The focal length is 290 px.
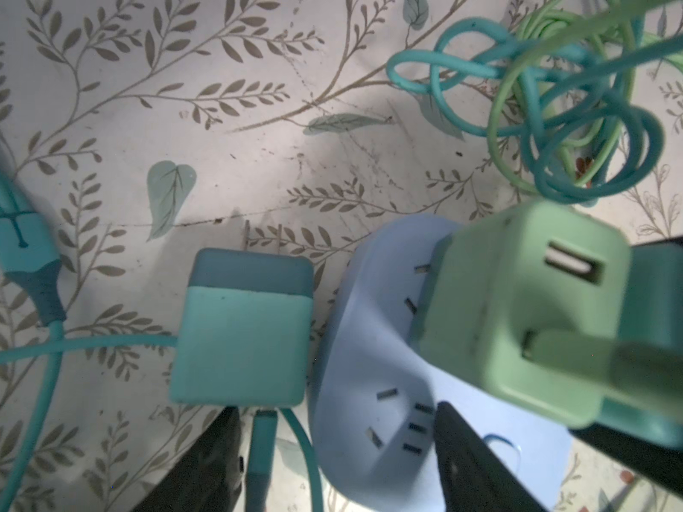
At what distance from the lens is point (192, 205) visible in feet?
0.391

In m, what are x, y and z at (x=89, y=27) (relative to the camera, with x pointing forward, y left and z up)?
(0.117, 0.105, 0.089)

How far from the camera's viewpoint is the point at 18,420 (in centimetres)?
10.2

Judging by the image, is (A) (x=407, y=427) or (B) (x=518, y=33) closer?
(A) (x=407, y=427)

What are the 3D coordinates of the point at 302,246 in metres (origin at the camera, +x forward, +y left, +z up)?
(0.126, 0.017, 0.004)

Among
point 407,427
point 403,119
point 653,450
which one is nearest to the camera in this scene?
point 653,450

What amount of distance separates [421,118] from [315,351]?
0.115 meters

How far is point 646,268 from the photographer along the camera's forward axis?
0.214 feet

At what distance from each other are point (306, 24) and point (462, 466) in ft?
0.561

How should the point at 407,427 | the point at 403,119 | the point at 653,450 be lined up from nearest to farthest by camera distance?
the point at 653,450 < the point at 407,427 < the point at 403,119

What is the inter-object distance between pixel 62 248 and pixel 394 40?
0.169 m

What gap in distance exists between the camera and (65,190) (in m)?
0.111

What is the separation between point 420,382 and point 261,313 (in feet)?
0.190

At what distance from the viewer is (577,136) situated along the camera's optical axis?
0.159 meters

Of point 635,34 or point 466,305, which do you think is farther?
point 635,34

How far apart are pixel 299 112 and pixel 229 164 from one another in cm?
3.9

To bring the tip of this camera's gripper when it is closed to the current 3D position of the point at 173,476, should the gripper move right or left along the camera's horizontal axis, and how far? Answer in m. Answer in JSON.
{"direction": "left", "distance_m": 0.035}

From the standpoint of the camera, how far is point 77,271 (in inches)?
4.30

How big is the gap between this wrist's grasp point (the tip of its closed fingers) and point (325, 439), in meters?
0.005

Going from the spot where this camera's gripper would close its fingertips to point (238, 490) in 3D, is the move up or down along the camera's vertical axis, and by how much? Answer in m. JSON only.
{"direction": "down", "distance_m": 0.026}

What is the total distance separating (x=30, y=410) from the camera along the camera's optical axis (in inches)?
4.05

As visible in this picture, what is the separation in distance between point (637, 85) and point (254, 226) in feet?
0.749

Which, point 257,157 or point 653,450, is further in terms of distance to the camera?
point 257,157

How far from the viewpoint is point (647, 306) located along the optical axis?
0.063 m

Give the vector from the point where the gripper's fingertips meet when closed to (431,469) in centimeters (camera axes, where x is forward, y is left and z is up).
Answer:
(0.4, -3.3, -1.7)

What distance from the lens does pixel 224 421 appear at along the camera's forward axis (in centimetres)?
8.3

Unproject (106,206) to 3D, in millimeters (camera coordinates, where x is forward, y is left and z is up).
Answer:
(113, 94, 19)
